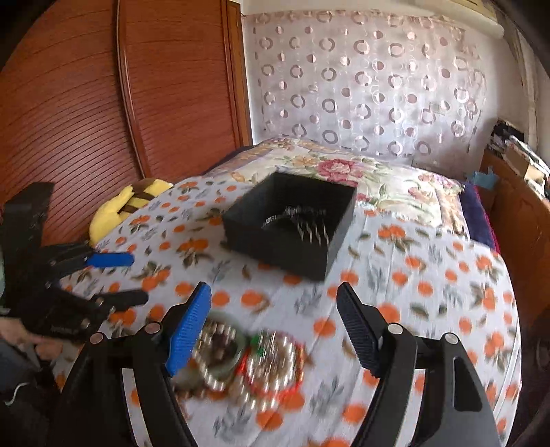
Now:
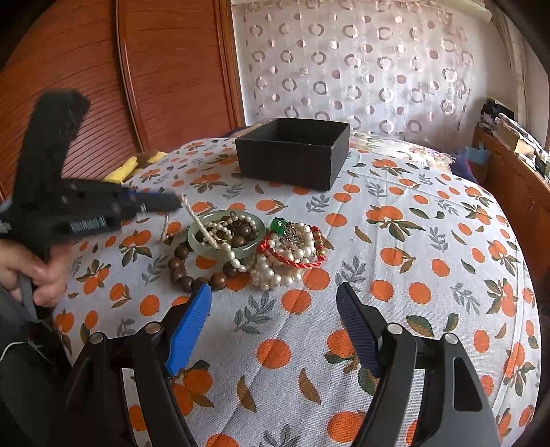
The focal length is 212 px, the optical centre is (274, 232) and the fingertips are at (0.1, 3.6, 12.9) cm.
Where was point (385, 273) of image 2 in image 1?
[363, 394]
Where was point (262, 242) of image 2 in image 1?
[240, 363]
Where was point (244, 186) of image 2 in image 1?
[232, 266]
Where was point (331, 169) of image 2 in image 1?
[328, 257]
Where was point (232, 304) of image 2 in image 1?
[212, 413]
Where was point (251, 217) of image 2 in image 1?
[232, 326]
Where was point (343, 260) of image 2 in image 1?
[322, 381]
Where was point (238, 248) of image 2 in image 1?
[215, 367]
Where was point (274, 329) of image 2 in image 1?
[247, 440]
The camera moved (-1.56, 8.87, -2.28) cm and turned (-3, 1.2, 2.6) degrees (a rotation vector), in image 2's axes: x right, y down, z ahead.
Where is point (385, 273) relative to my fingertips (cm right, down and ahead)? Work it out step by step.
Match in image 1: (363, 394)
Lens distortion: too large to triangulate
Estimated depth ~ 15.2 cm
Right of the camera ~ 9.0 cm
Down from the camera ~ 3.3 cm
Offset = (right, down, depth) - fingertips = (9.0, 3.3, 15.2) - (0.1, 3.6, 12.9) = (8.9, -0.3, 2.3) cm
Is that point where the fingertips would close? no
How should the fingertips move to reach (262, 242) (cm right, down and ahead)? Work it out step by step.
Match in image 1: (240, 363)
Lens distortion: too large to triangulate
Estimated depth ~ 17.1 cm
Right of the camera = (x - centre x) * depth / focal length = (262 - 274) * 17.1 / 212 = -1.0 cm
Down from the camera = (y - centre y) * depth / focal length = (242 - 232) * 17.1 / 212 = 0.8 cm
Offset = (right, down, depth) - fingertips = (-1.0, 0.8, 17.1) - (0.1, 3.6, 12.9) = (-1.1, -2.8, 4.2) cm
Is that point where the fingertips would close? no
